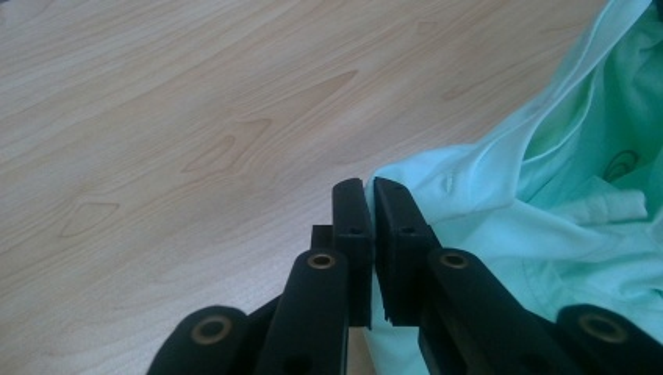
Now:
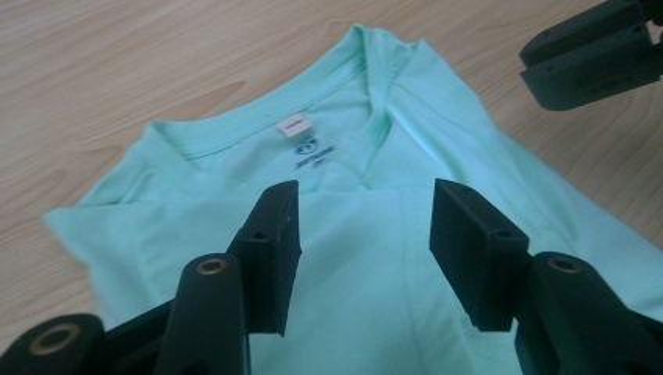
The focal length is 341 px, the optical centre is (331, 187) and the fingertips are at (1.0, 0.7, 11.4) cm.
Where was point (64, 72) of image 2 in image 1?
[216, 58]
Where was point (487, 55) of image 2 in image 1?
[545, 55]
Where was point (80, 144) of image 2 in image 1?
[239, 117]
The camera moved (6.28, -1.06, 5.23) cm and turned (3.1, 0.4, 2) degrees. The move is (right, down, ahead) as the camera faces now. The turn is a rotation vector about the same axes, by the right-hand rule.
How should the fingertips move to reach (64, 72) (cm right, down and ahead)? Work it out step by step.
Match in image 1: (216, 58)
Lens distortion: small
With the camera's turn undone = (216, 58) rotated by (-3.1, -0.4, -2) degrees = (211, 82)
Shift in x = 211 − 64 = 147 px
Pixels from centre = 211 − 331 = -120 px
Depth = (focal length × move right − pixels from centre × move ahead) / shift = (341 × 6.28 − (-120) × 5.23) / 147 = (2141.48 − (-627.6)) / 147 = 2769.08 / 147 = 18.8 cm
Right of the camera ≈ -14.9 cm
Down from the camera ≈ -6.4 cm
From the fingertips = (right, down, depth) − fingertips = (-14.9, -6.4, 18.8) − (1.0, 0.7, 11.4) = (-15.9, -7.1, 7.4) cm
Between the fingers? no
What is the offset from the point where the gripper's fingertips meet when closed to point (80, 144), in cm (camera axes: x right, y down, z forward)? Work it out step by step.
Match in image 1: (239, 117)
Lens distortion: small
With the camera's turn undone = (239, 117) rotated by (-3.1, -0.4, -2) degrees = (235, 139)
Shift in x = 235 − 80 = 155 px
Pixels from centre = 235 − 331 = -96 px
Depth = (focal length × move right − pixels from centre × move ahead) / shift = (341 × 6.28 − (-96) × 5.23) / 155 = (2141.48 − (-502.08)) / 155 = 2643.56 / 155 = 17.1 cm
Right of the camera ≈ -12.8 cm
Down from the camera ≈ -2.2 cm
From the fingertips = (right, down, depth) − fingertips = (-12.8, -2.2, 17.1) − (1.0, 0.7, 11.4) = (-13.8, -2.9, 5.7) cm
Between the fingers? no
